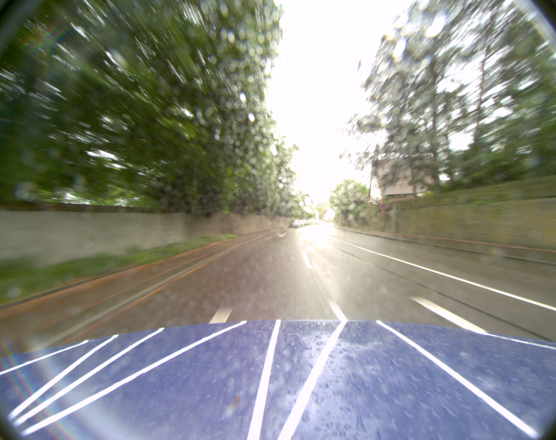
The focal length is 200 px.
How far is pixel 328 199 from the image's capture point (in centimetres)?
4109

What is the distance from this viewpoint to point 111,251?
8.05 m

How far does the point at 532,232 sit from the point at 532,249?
0.68 m

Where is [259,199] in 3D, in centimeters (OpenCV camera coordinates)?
(-275, -326, 2784)

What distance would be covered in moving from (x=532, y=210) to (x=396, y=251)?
5091mm

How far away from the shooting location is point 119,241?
27.4 feet

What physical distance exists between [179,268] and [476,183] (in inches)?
694

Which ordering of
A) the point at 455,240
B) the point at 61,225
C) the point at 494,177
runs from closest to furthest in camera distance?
the point at 61,225 → the point at 494,177 → the point at 455,240

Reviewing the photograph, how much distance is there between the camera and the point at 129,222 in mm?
8775

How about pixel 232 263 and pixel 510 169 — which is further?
pixel 510 169

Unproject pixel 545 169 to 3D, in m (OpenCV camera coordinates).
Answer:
(11.68, -2.30, 8.56)

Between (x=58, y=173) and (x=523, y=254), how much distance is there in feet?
52.7

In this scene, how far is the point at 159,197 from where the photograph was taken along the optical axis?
12098 mm

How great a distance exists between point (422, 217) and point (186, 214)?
16.3 meters

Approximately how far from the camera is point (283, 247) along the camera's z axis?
11.9 meters

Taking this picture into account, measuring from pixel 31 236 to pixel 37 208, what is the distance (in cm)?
88

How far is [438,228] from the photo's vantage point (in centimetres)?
1247

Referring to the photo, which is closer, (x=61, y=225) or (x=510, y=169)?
(x=61, y=225)

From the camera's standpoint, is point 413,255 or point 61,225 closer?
point 61,225

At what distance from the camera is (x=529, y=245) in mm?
7925

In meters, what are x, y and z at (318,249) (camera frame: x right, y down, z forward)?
(2.12, 1.47, 10.66)

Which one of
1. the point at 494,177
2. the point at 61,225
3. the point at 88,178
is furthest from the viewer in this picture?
the point at 494,177

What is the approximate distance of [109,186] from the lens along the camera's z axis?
39.9 ft
